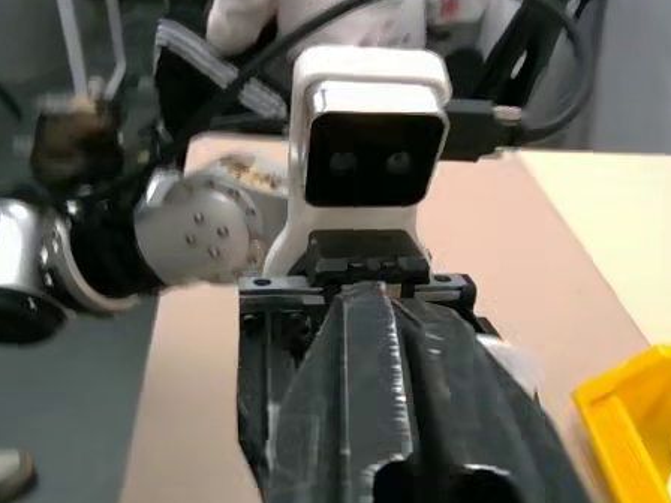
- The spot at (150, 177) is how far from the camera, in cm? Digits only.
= 27.6
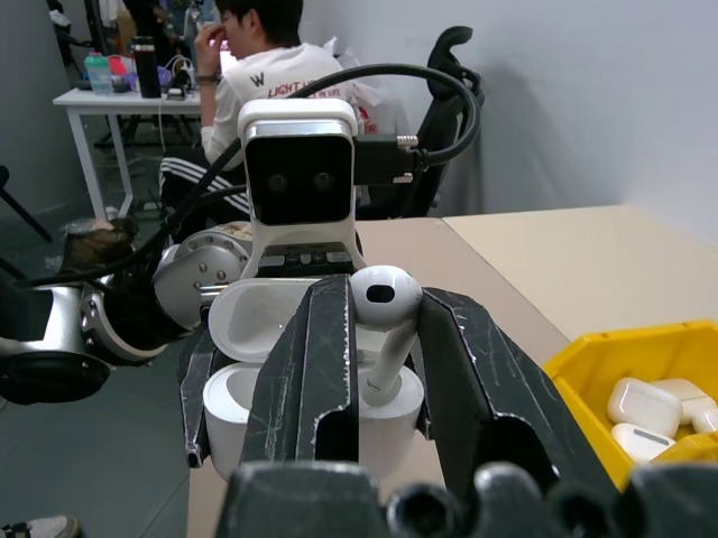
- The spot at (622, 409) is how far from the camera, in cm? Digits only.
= 35.4
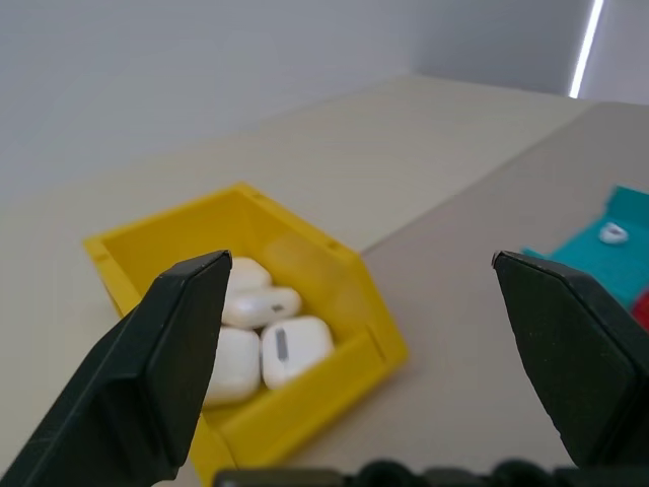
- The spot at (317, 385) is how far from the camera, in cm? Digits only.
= 18.4
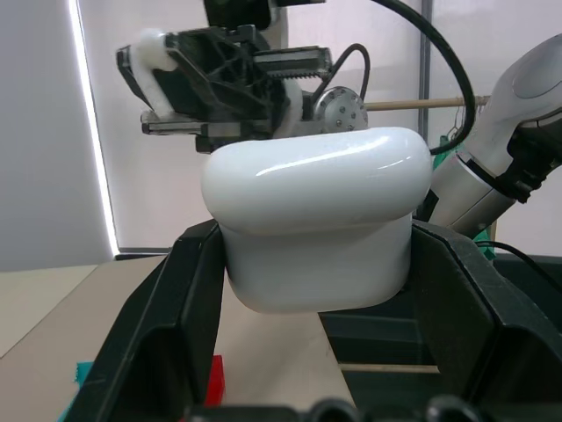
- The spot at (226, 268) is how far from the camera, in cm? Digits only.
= 9.6
